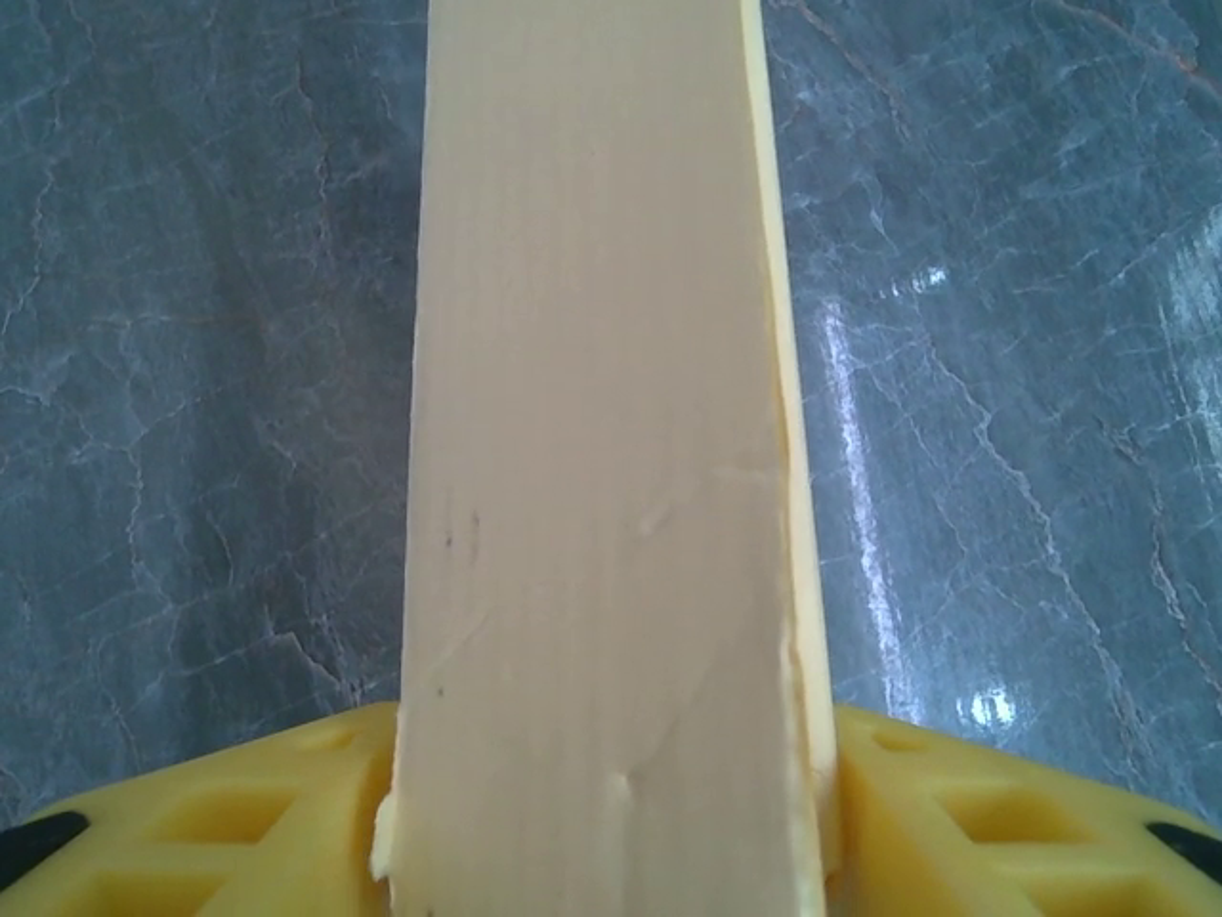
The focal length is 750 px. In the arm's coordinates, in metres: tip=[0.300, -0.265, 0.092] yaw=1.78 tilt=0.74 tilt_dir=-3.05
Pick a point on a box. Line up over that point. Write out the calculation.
Box: at (602, 478)
Where the gripper would land: (611, 738)
Error right in the picture ≈ -0.003 m
Error up in the picture ≈ 0.025 m
Picture right, in the arm's axes = (cos(yaw), sin(yaw)) = (cos(1.78), sin(1.78)) = (-0.208, 0.978)
Picture up, in the arm's axes = (-sin(yaw), cos(yaw)) = (-0.978, -0.208)
Move = error right × picture right + error up × picture up = -0.003 × (-0.208, 0.978) + 0.025 × (-0.978, -0.208) = (-0.024, -0.008) m
New position = tip + move = (0.300, -0.265) + (-0.024, -0.008) = (0.276, -0.273) m
Distance to move = √((-0.024)² + (-0.008)²) = 0.025 m
Already lined up (within 0.02 m)? 0.025 ≥ 0.02, so no
